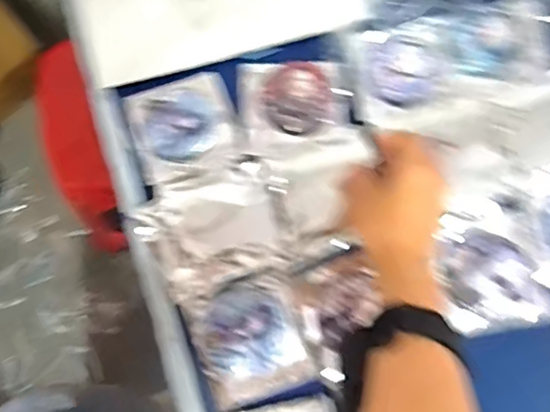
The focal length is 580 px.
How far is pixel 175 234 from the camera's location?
53.7 centimetres

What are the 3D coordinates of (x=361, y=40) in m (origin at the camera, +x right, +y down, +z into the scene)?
(0.084, -0.166, 0.579)

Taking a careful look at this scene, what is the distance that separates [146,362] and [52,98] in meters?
0.615

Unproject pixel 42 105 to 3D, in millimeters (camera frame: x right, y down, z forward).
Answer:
(-389, -166, 911)

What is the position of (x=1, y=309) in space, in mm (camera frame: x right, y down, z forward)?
(-599, 225, 1229)

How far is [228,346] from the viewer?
527 millimetres

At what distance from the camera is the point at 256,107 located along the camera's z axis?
0.574 metres

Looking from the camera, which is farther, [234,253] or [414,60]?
[414,60]

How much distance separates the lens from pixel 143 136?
551 millimetres

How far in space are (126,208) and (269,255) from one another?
0.479 feet

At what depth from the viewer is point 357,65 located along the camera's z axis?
0.576m

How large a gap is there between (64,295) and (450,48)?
973 millimetres

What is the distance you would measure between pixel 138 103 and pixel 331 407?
1.063ft

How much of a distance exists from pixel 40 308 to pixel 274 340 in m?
0.871

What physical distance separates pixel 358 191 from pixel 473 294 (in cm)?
14.8

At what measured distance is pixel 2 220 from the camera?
4.107ft

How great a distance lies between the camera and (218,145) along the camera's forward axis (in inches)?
22.13

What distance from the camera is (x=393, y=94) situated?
575mm

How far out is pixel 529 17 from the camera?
0.596 m
